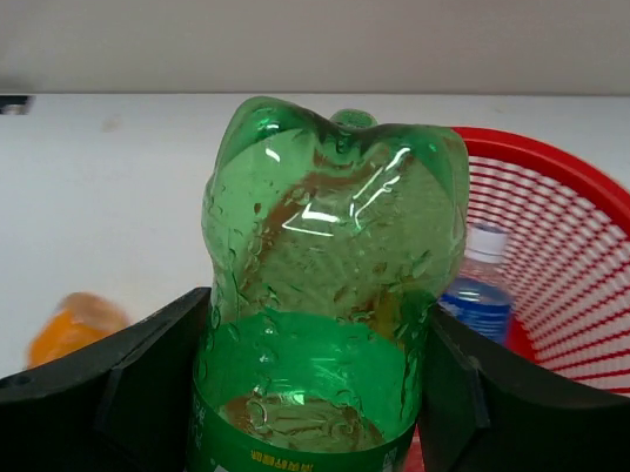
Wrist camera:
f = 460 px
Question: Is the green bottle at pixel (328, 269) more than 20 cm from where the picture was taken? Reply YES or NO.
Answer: NO

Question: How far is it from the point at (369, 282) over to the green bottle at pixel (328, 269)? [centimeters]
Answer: 1.0 cm

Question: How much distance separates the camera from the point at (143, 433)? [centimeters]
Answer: 9.5 cm

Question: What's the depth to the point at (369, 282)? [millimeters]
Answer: 107 mm

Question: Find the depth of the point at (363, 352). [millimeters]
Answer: 104 mm

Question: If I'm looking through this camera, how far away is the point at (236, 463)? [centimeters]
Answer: 9.5 cm

